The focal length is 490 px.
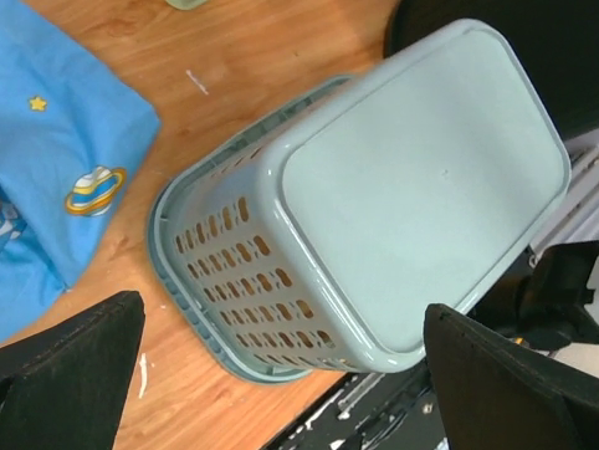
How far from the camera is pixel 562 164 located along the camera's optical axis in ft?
1.183

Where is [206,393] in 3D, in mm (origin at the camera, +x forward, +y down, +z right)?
(387, 137, -76)

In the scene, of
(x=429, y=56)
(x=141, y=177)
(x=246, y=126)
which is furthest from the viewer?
(x=246, y=126)

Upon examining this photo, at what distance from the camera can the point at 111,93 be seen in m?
0.374

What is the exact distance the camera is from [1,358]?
8.8 cm

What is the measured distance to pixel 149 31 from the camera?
0.412 metres

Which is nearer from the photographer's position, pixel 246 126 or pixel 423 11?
pixel 246 126

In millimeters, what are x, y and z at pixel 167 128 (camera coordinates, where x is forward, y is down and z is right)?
(406, -80, -111)

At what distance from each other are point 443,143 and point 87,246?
255 millimetres

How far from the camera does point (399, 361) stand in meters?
0.269

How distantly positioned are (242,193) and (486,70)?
19.4 centimetres

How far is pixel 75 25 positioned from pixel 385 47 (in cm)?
30.7

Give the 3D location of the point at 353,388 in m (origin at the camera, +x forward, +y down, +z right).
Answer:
(0.450, 0.153, 0.050)

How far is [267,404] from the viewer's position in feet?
1.343

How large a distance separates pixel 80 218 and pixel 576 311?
39.4 cm

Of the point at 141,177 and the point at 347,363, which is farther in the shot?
the point at 141,177

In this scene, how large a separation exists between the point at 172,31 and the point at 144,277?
0.213 meters

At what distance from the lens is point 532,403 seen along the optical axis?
0.083m

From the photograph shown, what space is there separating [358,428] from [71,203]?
31.7 centimetres

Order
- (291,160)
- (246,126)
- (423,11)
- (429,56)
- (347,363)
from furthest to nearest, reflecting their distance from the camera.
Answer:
(423,11)
(246,126)
(429,56)
(347,363)
(291,160)

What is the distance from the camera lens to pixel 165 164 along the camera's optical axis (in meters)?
0.401

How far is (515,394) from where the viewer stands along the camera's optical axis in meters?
0.090

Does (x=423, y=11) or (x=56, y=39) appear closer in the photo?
(x=56, y=39)
